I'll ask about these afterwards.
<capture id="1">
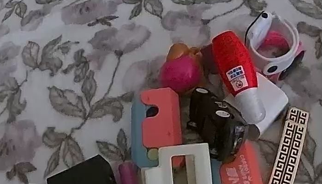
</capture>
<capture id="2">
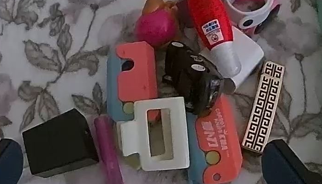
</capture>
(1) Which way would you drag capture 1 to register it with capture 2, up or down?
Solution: up
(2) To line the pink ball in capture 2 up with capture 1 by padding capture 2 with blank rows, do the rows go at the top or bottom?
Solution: top
